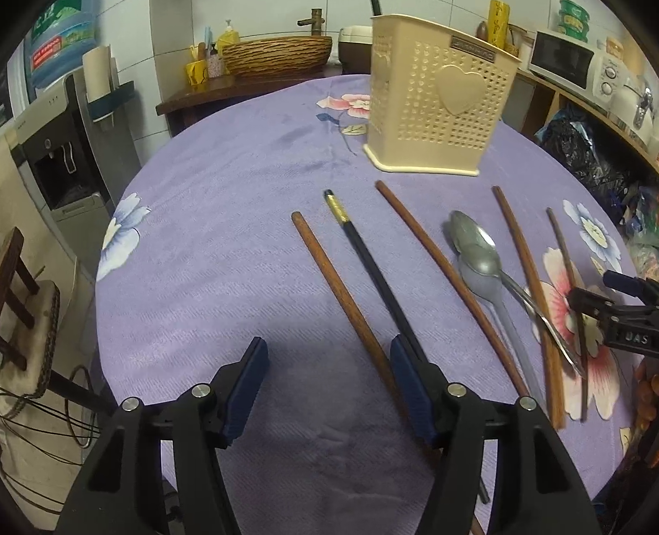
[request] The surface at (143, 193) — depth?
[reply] about 209 millimeters
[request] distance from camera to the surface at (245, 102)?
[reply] about 395 millimeters
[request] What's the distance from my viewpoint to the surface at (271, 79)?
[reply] about 613 millimeters
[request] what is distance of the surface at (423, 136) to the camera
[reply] about 209 millimeters
